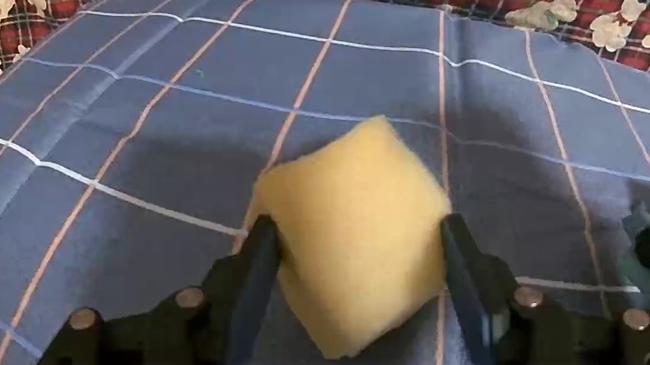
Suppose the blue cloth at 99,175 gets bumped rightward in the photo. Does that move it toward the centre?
Yes.
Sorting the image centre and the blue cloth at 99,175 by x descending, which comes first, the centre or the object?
The centre.
